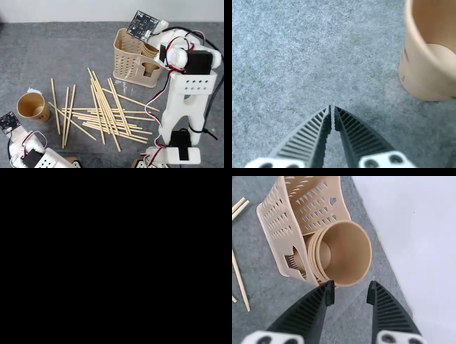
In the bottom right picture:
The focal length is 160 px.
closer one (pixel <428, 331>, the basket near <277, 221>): the basket near <277, 221>
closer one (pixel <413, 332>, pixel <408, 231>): pixel <413, 332>
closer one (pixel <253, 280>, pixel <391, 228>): pixel <253, 280>
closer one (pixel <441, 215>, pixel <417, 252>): pixel <441, 215>
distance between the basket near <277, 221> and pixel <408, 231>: 32.4 cm
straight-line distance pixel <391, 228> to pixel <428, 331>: 47.3 cm
